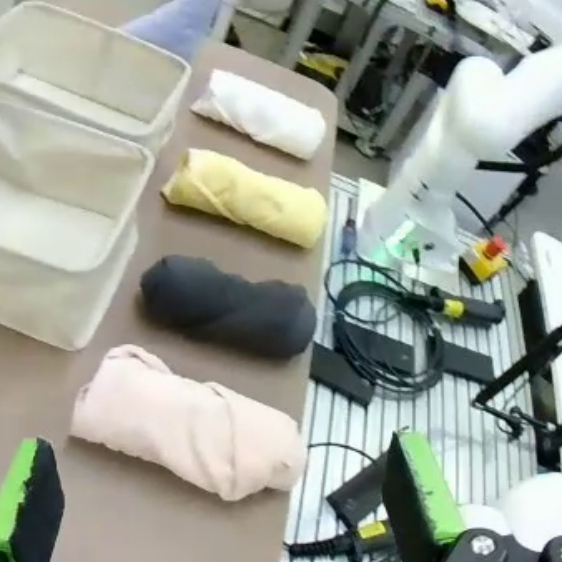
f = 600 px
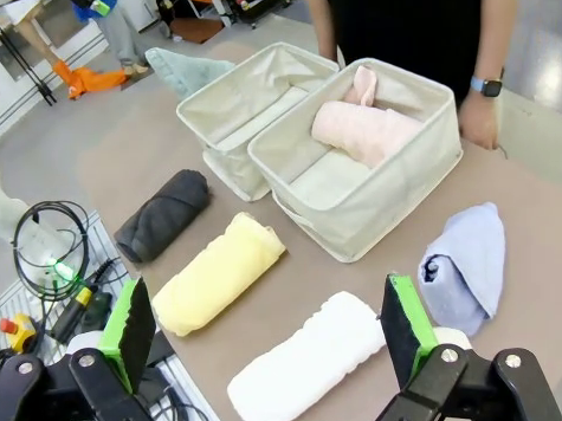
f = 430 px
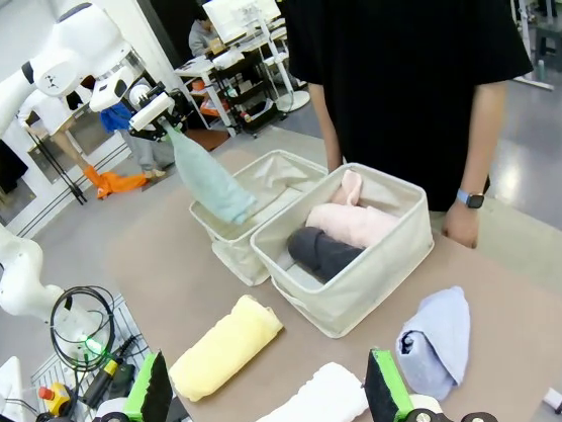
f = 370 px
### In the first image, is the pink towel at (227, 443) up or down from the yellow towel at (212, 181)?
Down.

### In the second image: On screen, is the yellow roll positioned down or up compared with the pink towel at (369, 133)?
Down.

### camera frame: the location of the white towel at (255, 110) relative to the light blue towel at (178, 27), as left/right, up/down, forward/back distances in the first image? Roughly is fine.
Right by 125 millimeters, down by 146 millimeters and forward by 7 millimeters.

